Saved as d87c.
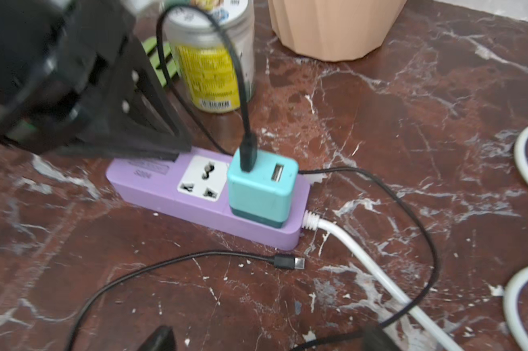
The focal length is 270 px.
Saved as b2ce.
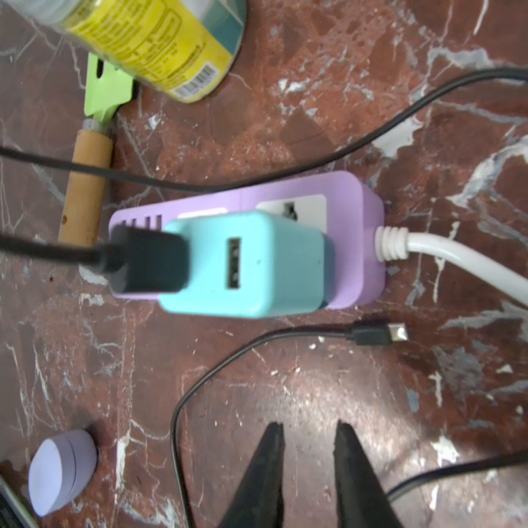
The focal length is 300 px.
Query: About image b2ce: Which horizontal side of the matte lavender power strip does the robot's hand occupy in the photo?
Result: left
